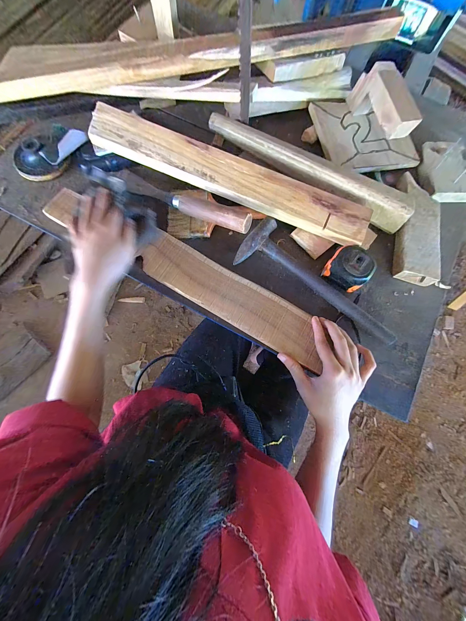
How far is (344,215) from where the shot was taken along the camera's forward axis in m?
0.349

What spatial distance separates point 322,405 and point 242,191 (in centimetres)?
33.3

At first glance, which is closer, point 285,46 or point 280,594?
point 280,594

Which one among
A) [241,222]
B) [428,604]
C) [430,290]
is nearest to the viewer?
[241,222]

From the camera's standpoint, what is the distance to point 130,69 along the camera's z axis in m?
0.387

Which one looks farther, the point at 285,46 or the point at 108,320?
the point at 108,320

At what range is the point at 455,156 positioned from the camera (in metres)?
0.415

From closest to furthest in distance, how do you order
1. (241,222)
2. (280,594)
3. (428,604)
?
1. (280,594)
2. (241,222)
3. (428,604)

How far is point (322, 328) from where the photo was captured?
32.5 cm

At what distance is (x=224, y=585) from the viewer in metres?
0.146

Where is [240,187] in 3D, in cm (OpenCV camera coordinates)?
(1.2, -19.2, 35.6)

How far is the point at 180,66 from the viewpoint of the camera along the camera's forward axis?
1.300 ft

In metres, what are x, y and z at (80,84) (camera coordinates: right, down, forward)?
(-0.269, -0.398, 0.403)

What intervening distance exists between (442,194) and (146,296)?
105.5 cm

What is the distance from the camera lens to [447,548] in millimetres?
956

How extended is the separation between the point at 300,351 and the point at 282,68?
0.483 meters

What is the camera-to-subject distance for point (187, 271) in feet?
1.161

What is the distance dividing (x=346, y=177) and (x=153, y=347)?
0.970m

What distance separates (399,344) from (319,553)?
0.931ft

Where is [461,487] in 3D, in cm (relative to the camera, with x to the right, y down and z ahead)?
(101.2, 78.3, 101.2)

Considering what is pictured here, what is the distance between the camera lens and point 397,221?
14.39 inches

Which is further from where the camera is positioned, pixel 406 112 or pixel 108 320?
pixel 108 320

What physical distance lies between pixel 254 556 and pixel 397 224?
0.454 metres
